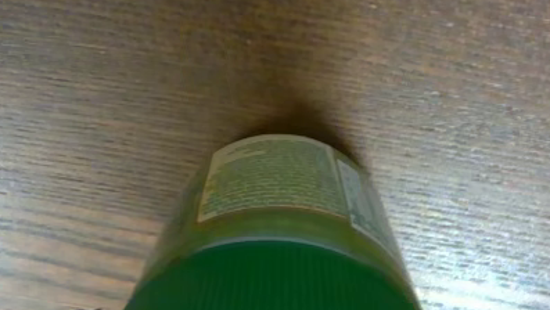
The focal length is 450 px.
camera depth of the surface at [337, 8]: 12.6cm
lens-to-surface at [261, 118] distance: 13.8cm
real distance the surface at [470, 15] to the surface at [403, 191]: 5.5cm
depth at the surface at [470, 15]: 12.5cm
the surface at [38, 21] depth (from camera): 13.0cm
